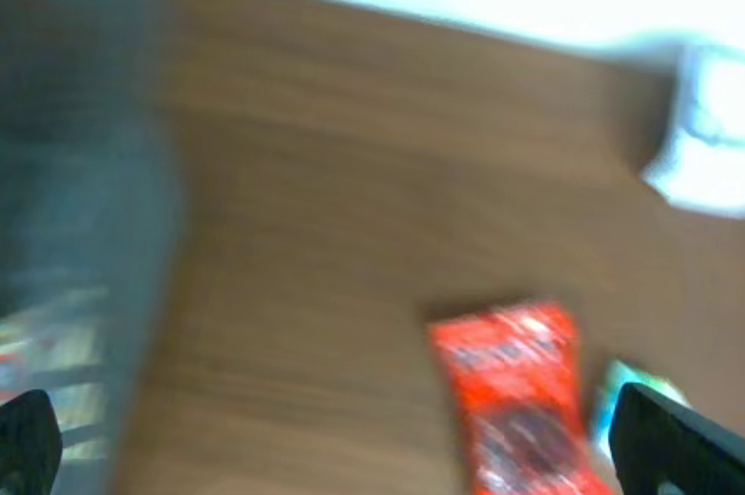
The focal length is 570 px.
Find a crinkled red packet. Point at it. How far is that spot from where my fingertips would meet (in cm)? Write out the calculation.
Where the fingertips would meet: pixel (333, 417), depth ~ 9.5 cm
Crinkled red packet: pixel (505, 348), depth ~ 49.4 cm
Forward = object depth - fingertip depth = 49.4 - 9.5 = 39.9 cm
Right of the fingertips ~ 14.7 cm
Down from the fingertips ~ 8.0 cm
Total distance = sqrt(forward**2 + right**2 + down**2) = sqrt(39.9**2 + 14.7**2 + 8.0**2) = 43.3 cm
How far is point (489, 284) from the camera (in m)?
0.524
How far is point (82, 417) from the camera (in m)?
0.443
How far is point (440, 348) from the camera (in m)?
0.505
